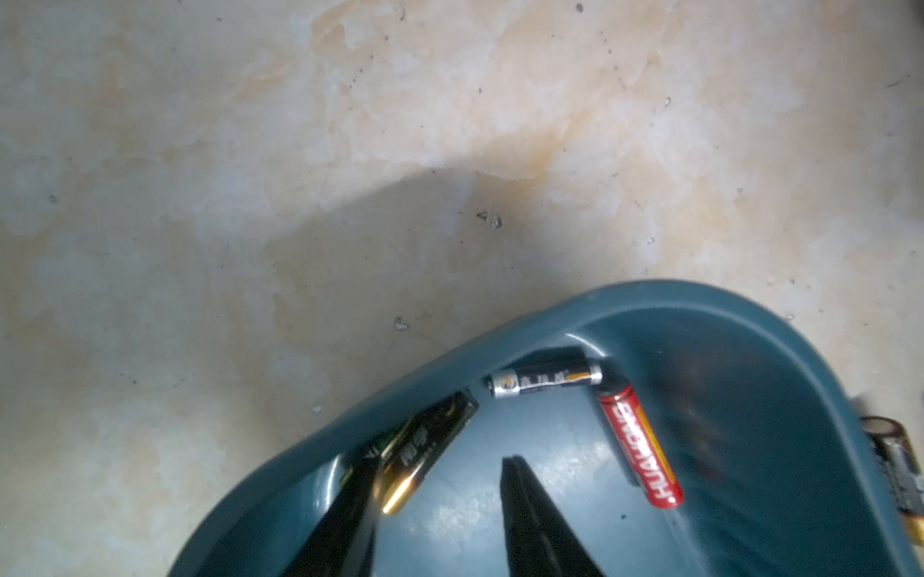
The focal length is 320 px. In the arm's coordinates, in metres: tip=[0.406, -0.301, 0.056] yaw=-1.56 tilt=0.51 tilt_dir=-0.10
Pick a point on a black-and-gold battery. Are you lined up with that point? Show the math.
Black-and-gold battery: at (424, 449)
Where the gripper would land: (448, 439)
Gap right in the image ~ -0.009 m
Gap up in the image ~ -0.004 m
Image right, in the arm's axes = (cos(yaw), sin(yaw)) = (cos(-1.56), sin(-1.56)) = (0.011, -1.000)
Image up, in the arm's axes = (-sin(yaw), cos(yaw)) = (1.000, 0.011)
Move = gap right * image right + gap up * image up = -0.009 * (0.011, -1.000) + (-0.004) * (1.000, 0.011) = (-0.004, 0.009) m
Goal = tip + move = (0.406, -0.301) + (-0.004, 0.009) = (0.402, -0.292) m
Distance to move = sqrt((-0.004)**2 + 0.009**2) = 0.010 m
Lined up (within 0.02 m)? 0.010 < 0.02, so yes
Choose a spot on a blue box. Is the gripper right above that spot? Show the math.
Blue box: at (725, 319)
Where the gripper would land: (448, 439)
Gap right in the image ~ 0.057 m
Gap up in the image ~ 0.042 m
Image right, in the arm's axes = (cos(yaw), sin(yaw)) = (cos(-1.56), sin(-1.56)) = (0.011, -1.000)
Image up, in the arm's axes = (-sin(yaw), cos(yaw)) = (1.000, 0.011)
Move = gap right * image right + gap up * image up = 0.057 * (0.011, -1.000) + 0.042 * (1.000, 0.011) = (0.043, -0.057) m
Goal = tip + move = (0.406, -0.301) + (0.043, -0.057) = (0.449, -0.358) m
Distance to move = sqrt(0.043**2 + (-0.057)**2) = 0.071 m
Lined up (within 0.02 m)? 0.071 >= 0.02, so no
